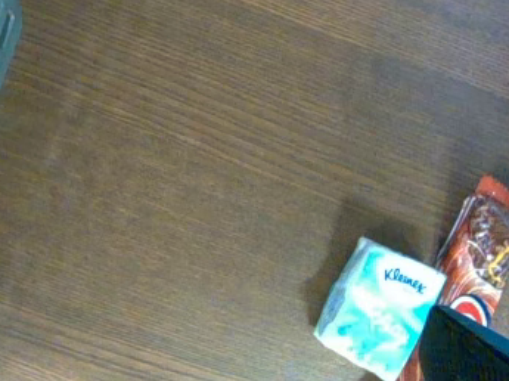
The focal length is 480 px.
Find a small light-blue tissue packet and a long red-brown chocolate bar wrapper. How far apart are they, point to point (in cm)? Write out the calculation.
Small light-blue tissue packet: pixel (385, 290), depth ≈ 29.5 cm
Long red-brown chocolate bar wrapper: pixel (500, 216), depth ≈ 29.8 cm
Gap in the image plane ≈ 8.7 cm
Depth gap = 29.8 − 29.5 = 0.3 cm
Distance = √(gap in the image plane² + depth gap²) = √(8.7² + 0.3²) = 8.7 cm
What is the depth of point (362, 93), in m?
0.33
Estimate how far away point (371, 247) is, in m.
0.30
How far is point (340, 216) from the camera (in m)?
0.33
